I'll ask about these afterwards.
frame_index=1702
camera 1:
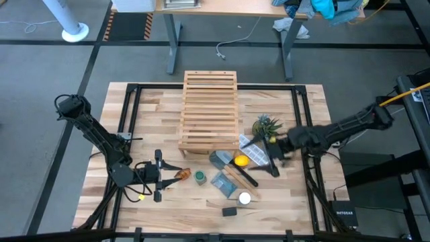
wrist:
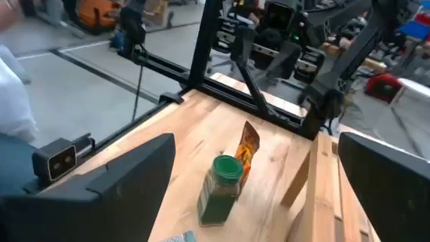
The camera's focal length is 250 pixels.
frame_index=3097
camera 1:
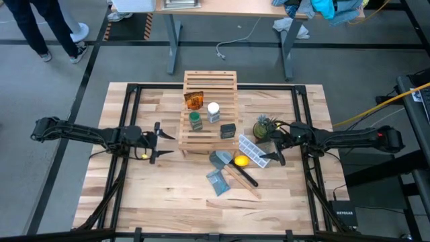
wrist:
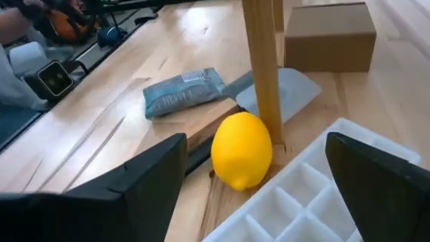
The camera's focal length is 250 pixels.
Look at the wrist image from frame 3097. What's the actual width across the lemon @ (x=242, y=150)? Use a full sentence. The true width of the lemon @ (x=242, y=150) is 52 mm.
